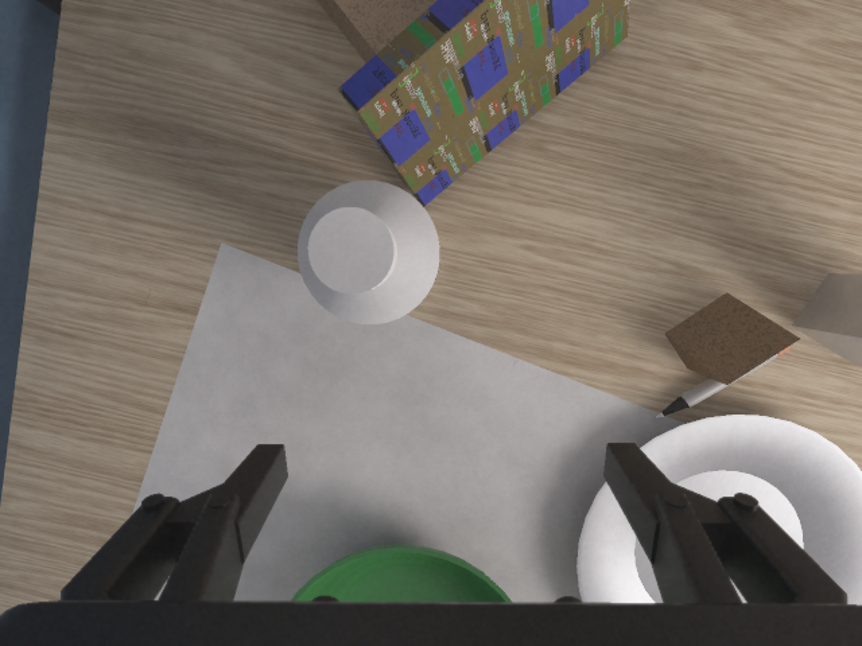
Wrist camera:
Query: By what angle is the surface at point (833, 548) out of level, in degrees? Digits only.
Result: 20
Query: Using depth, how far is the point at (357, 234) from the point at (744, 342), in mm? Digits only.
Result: 231
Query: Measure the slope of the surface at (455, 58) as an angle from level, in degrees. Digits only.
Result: 62
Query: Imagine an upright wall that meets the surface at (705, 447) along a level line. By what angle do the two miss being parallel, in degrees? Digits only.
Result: 73
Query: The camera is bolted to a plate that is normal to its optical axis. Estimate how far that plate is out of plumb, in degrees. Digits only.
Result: 83
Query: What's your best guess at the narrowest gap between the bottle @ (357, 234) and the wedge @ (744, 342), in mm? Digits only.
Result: 147
